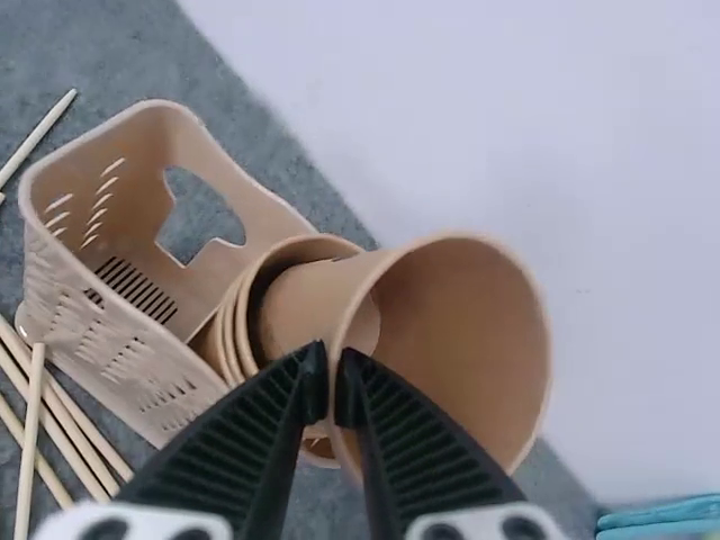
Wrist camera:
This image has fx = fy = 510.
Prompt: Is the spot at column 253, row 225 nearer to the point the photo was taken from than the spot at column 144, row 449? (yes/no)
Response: yes

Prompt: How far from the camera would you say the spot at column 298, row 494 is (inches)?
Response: I'd estimate 13.2 inches.

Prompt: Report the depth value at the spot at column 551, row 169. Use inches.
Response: It's 14.0 inches away.

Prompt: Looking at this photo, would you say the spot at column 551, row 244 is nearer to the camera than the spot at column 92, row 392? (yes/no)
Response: no

